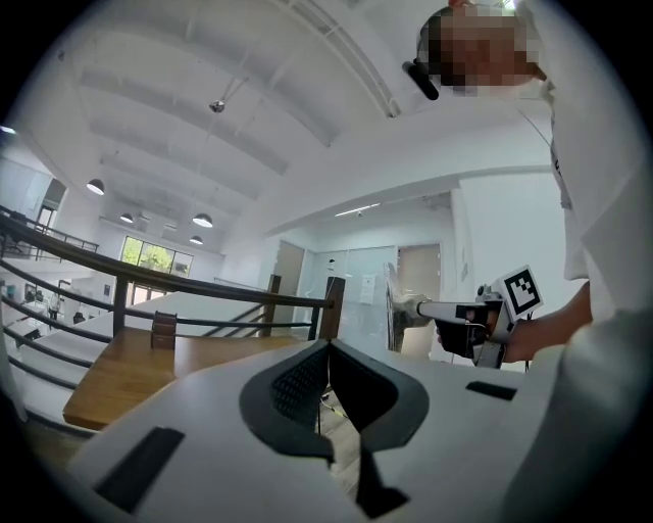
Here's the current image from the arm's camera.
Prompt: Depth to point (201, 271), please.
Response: Estimated at 5.52 m.

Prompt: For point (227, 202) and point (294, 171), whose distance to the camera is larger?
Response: It would be point (227, 202).

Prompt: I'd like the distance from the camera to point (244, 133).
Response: About 2.36 m.

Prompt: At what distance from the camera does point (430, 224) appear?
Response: Estimated at 3.00 m.

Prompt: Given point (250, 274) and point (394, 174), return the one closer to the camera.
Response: Point (394, 174), I think.

